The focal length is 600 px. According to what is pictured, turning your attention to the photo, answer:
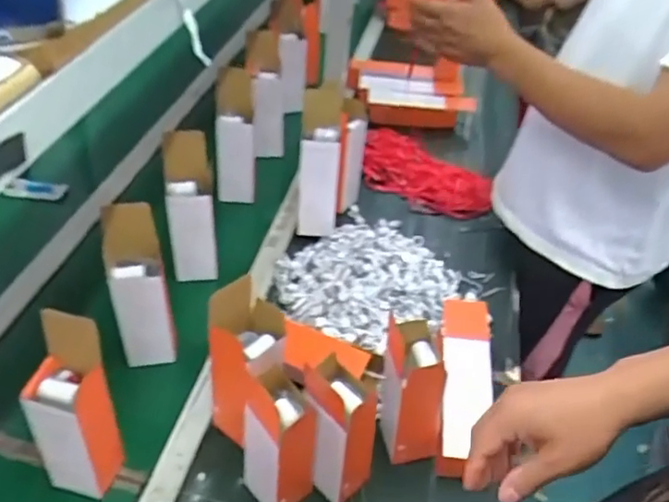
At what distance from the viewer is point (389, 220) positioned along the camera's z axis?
3.728ft

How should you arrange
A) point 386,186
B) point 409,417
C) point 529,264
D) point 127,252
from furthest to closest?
1. point 386,186
2. point 529,264
3. point 127,252
4. point 409,417

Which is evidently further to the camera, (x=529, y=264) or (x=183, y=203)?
(x=529, y=264)

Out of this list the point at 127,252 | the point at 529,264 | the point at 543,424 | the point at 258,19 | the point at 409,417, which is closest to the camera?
the point at 543,424

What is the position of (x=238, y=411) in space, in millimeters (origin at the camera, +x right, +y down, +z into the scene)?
(-125, 209, 789)

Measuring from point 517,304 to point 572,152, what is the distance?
0.262 metres

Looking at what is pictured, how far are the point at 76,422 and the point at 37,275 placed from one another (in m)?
0.492

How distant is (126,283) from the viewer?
0.779 m

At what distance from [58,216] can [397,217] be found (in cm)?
66.4

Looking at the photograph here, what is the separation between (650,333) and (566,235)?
36.51 inches

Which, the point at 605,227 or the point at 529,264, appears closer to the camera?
the point at 605,227

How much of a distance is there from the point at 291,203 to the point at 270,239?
9.4 cm

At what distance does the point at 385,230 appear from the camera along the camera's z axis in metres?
1.096

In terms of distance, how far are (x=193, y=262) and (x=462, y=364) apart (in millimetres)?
465

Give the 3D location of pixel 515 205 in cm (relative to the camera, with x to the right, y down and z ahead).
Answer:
(29.6, -7.5, 99.2)

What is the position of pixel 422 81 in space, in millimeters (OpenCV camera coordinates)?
(206, -397, 1414)

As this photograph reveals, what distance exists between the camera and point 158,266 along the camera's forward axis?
795mm

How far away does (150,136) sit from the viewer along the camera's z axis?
4.366 feet

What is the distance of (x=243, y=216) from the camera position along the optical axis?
3.808 ft

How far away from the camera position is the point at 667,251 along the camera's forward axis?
37.92 inches

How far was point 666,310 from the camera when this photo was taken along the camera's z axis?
1631 millimetres

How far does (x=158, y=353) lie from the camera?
2.888 ft

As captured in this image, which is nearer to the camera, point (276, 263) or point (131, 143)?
point (276, 263)
